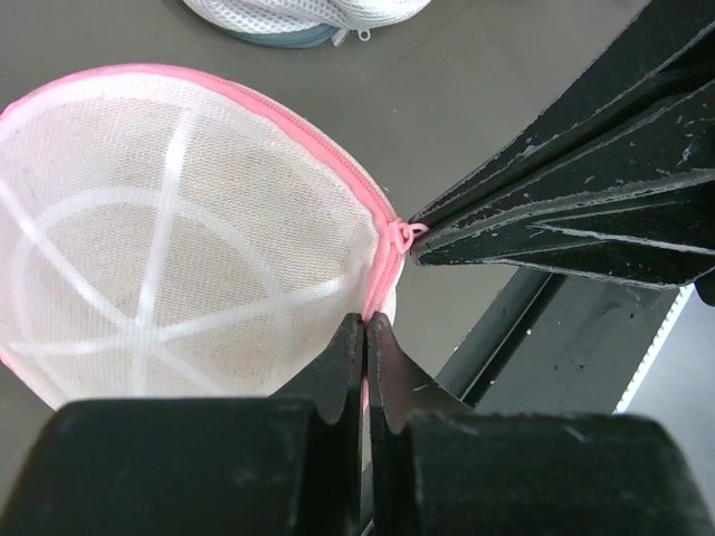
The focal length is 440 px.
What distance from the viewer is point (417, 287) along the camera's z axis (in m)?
0.32

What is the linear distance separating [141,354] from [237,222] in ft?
0.17

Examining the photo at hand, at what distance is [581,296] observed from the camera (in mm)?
375

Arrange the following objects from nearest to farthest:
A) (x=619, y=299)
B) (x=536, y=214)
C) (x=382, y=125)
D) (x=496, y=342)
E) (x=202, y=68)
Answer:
(x=536, y=214), (x=202, y=68), (x=382, y=125), (x=496, y=342), (x=619, y=299)

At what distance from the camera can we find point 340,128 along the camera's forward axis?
0.982 ft

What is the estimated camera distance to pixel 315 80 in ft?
0.96

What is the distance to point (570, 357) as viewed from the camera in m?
0.36

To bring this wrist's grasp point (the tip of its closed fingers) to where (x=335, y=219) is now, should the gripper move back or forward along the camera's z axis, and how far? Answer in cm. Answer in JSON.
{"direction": "back", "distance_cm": 2.3}

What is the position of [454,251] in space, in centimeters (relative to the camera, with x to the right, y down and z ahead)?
(2.6, -0.5, 12.6)

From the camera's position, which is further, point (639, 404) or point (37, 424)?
point (639, 404)

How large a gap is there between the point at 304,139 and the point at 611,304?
365 mm

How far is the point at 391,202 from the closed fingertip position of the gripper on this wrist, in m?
0.18

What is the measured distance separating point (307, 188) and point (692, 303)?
468 mm

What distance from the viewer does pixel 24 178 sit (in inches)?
4.89

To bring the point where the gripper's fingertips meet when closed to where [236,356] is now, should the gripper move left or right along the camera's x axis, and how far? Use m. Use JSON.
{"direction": "left", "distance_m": 0.041}

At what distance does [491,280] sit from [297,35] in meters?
0.22

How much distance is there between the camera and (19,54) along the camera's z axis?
230mm

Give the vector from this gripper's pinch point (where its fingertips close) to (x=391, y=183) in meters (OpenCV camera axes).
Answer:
(0.019, -0.080, 0.163)

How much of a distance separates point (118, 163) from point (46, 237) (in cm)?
3.4

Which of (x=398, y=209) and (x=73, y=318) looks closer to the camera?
(x=73, y=318)

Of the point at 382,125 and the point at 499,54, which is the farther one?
the point at 499,54

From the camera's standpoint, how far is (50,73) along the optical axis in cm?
23.5

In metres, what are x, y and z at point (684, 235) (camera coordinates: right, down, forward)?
(0.080, -0.008, 0.108)

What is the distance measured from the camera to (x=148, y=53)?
254mm

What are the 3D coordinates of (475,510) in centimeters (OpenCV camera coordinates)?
(0.8, 1.6, 2.9)

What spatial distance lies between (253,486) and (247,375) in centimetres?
11.3

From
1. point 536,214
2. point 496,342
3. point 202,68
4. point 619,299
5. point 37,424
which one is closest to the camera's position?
point 536,214
